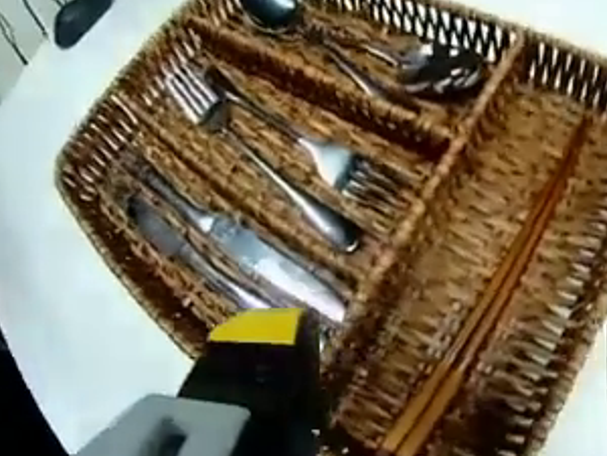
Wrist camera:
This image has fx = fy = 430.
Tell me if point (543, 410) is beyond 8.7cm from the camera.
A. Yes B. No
A. Yes
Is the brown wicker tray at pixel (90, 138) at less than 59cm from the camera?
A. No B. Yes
B. Yes
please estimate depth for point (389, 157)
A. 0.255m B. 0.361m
A. 0.255m
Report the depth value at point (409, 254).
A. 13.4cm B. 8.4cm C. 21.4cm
C. 21.4cm
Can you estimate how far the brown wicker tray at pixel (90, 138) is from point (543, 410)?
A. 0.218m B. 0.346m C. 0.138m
B. 0.346m
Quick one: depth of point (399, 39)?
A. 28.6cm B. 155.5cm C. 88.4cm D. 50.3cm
A. 28.6cm
